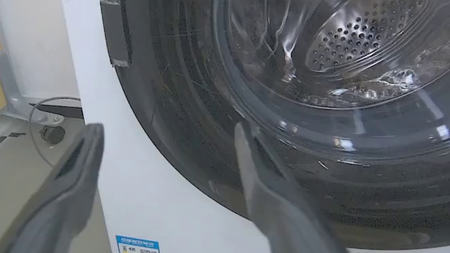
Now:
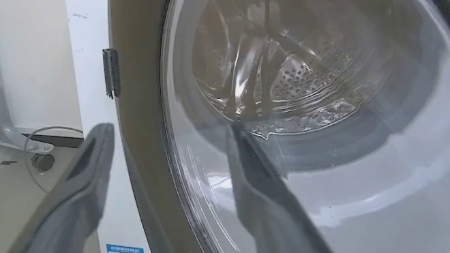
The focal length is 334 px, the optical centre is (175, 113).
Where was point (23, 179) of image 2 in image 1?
[30, 154]
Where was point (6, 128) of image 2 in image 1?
[13, 98]
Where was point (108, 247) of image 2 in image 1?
[118, 238]
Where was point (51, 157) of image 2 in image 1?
[61, 129]
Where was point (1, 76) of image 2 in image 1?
[4, 41]
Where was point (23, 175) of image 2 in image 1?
[30, 150]
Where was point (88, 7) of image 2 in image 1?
out of view
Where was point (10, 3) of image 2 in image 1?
out of view
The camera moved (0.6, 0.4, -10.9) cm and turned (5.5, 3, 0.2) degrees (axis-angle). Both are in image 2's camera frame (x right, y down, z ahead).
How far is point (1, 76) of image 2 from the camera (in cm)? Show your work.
Match in image 1: (4, 41)
Lens distortion: small
Corrected for the turn = (4, 41) rotated by (-5.5, -3, -0.2) degrees = (-16, 73)
Shift in x = -16 - 1 = -17 px
Pixels from centre = -16 - 175 = -191 px
Depth = (focal length * move right - pixels from centre * move ahead) / shift = (334 * 0.6 - (-191) * (-10.9)) / (-17) = (200.4 - 2081.9) / (-17) = -1881.5 / (-17) = 110.7 cm
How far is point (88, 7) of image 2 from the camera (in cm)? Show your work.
Match in image 1: out of view, so can't triangulate
Estimated depth ≈ 41.5 cm
